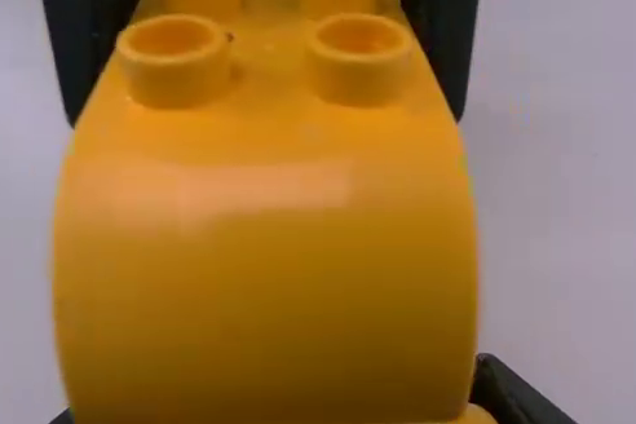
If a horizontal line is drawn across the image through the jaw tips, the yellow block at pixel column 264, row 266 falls above it.
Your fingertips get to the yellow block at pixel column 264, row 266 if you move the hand 4 millimetres to the left, 50 millimetres up and 35 millimetres back.
